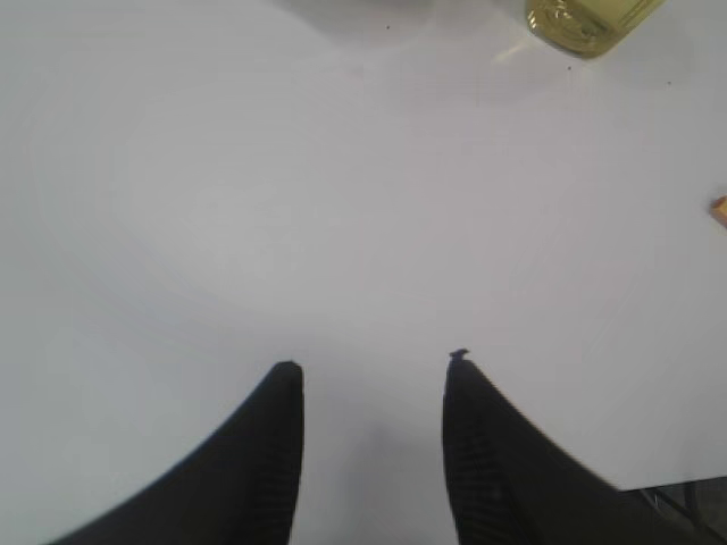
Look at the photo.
The bottle is positioned to the gripper's right.
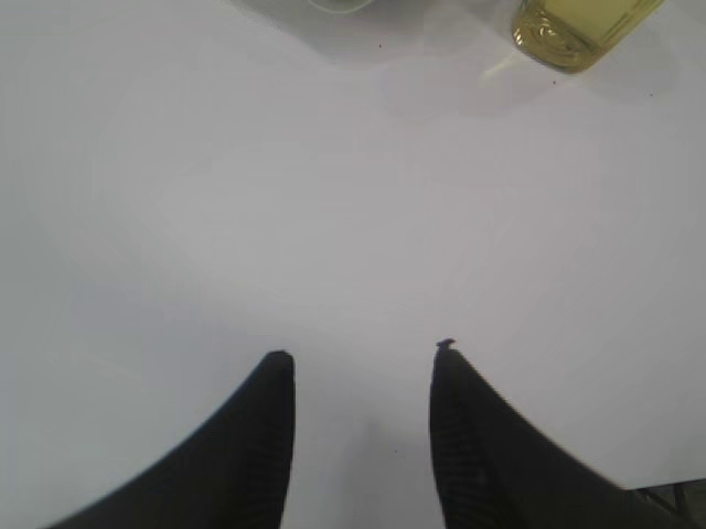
The bottle is positioned to the gripper's right.
